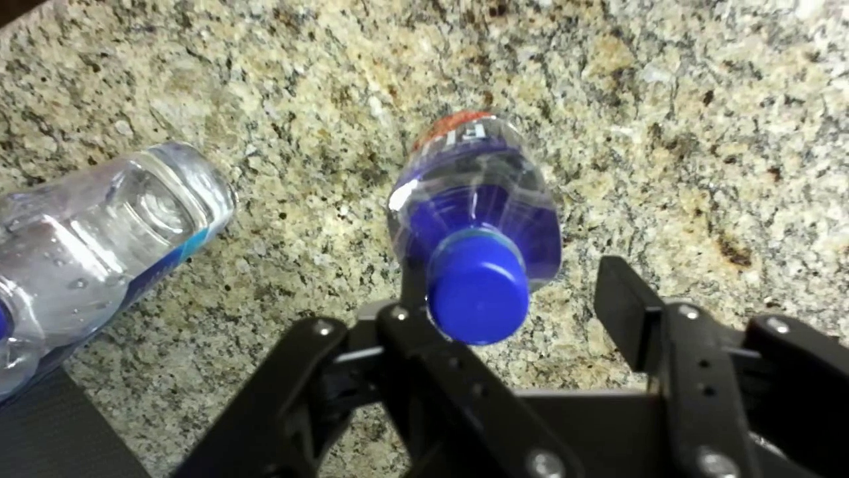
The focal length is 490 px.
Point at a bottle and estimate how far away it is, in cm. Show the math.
Pixel: (104, 226)
Endpoints: (30, 189), (126, 307)
Span in pixels = √((126 - 30)² + (307 - 189)²) = 152 px
Actual span ≈ 6.4 cm
Distance = focal length · actual span / span in pixels = 490 · 6.4 / 152 = 20.6 cm
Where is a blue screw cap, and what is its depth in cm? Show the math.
Pixel: (479, 291)
Endpoints: (466, 235), (488, 343)
Span in pixels = √((488 - 466)² + (343 - 235)²) = 110 px
Actual span ≈ 3.2 cm
Distance = focal length · actual span / span in pixels = 490 · 3.2 / 110 = 14.3 cm
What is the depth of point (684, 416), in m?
0.079
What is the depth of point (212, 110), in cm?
30.7
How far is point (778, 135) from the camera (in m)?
0.287
